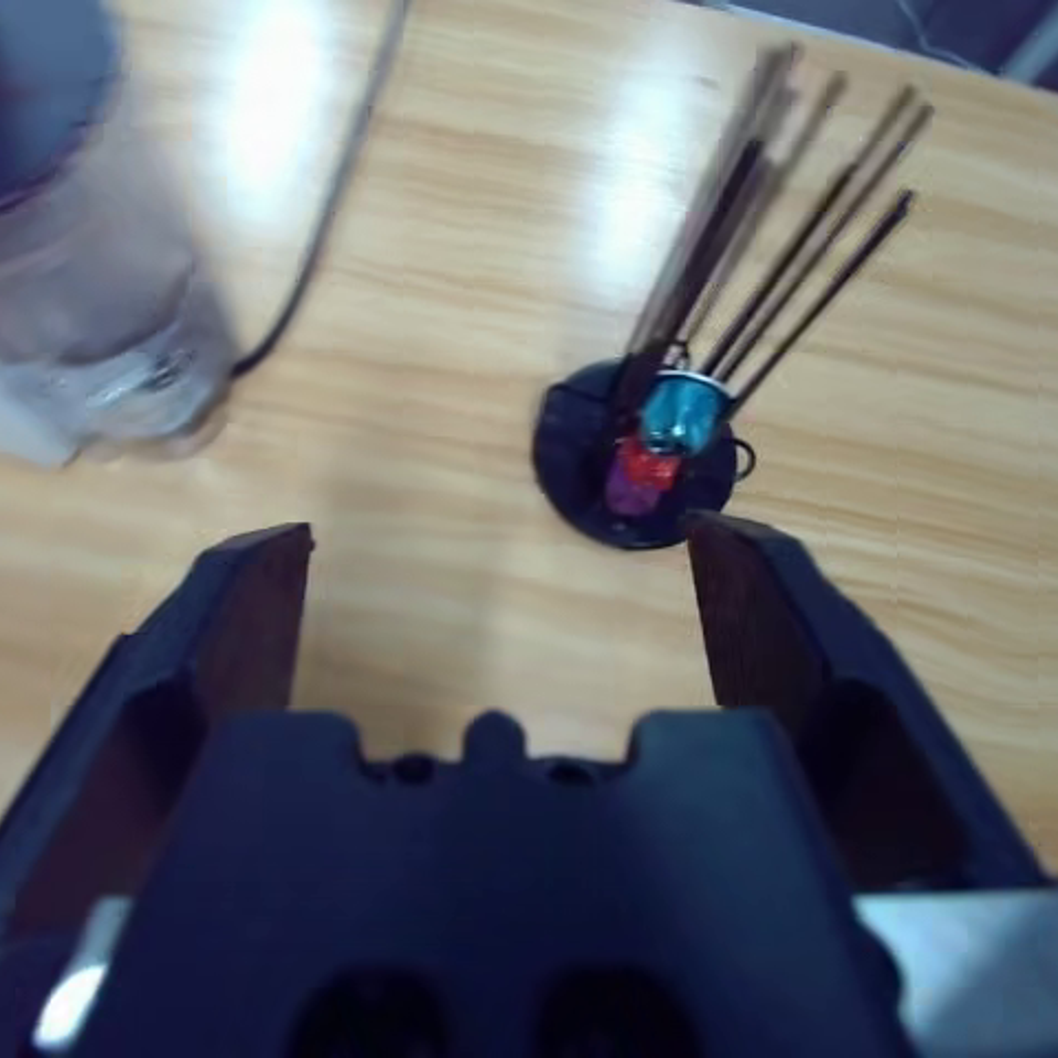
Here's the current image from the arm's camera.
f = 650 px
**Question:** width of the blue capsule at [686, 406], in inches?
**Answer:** 1.1 in

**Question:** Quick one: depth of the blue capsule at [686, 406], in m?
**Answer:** 0.248 m

